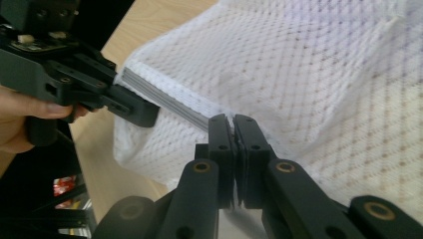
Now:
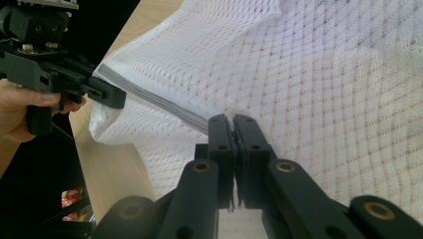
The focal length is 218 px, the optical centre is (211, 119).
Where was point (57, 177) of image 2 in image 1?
[49, 165]
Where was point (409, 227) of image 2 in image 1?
on the gripper
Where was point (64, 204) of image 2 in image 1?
[56, 191]
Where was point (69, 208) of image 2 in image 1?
[62, 196]
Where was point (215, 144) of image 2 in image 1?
on the gripper
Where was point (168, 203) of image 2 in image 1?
on the gripper
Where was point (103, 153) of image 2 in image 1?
[109, 162]
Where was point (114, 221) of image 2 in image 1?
on the gripper
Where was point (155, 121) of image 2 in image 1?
hidden
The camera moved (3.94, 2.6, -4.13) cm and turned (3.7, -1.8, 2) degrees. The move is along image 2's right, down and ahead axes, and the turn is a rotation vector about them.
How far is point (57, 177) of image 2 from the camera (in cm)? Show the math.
Same point in image 1: (49, 165)
Lens distortion: small
Without the rotation = (49, 165) rotated by (-3.7, 1.8, -2) degrees = (59, 184)
Disparity in y = 184 - 177 = 7 px, too small to triangulate
Depth ≈ 130.5 cm
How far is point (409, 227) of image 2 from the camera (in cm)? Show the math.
Same point in image 1: it moves with the camera, so can't triangulate
Depth ≈ 4.8 cm
